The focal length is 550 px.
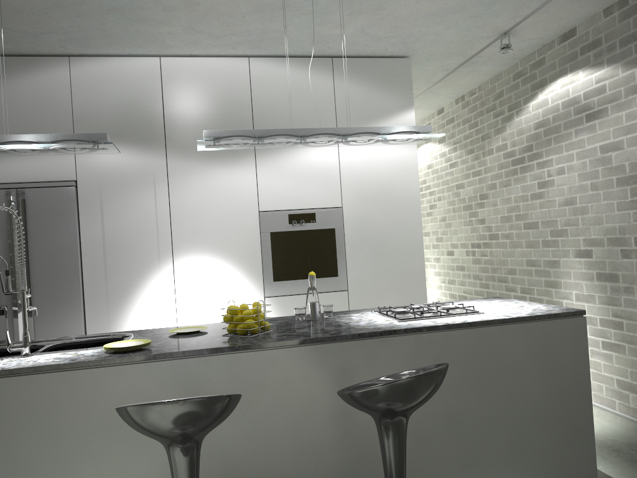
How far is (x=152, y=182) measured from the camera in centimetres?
432

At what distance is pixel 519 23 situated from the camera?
4209 mm

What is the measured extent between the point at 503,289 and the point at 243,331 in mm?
3612

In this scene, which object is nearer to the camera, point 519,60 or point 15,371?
point 15,371

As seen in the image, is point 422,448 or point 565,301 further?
point 565,301

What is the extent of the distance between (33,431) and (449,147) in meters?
5.45

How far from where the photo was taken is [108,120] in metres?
4.27

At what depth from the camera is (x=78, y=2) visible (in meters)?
3.38

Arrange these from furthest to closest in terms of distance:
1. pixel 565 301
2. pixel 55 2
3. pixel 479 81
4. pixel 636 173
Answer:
pixel 479 81 → pixel 565 301 → pixel 636 173 → pixel 55 2

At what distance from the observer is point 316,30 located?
409 cm

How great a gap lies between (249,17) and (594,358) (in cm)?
366

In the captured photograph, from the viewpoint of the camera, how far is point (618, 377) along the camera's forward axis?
4117 mm

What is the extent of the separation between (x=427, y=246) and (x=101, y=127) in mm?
4594

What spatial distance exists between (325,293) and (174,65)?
220 cm

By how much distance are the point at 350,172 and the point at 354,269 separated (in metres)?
0.82

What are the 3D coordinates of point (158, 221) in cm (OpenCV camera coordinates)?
(-126, -13, 432)

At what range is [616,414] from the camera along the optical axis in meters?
4.13

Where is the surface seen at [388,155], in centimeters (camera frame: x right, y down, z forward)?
(60, -71, 472)

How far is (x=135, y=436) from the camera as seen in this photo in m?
2.45

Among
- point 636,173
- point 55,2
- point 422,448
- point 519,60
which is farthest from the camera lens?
point 519,60

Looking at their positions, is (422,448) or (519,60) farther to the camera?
(519,60)

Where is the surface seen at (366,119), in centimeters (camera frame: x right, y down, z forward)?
(40, -102, 469)

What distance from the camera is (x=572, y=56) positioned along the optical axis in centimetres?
438
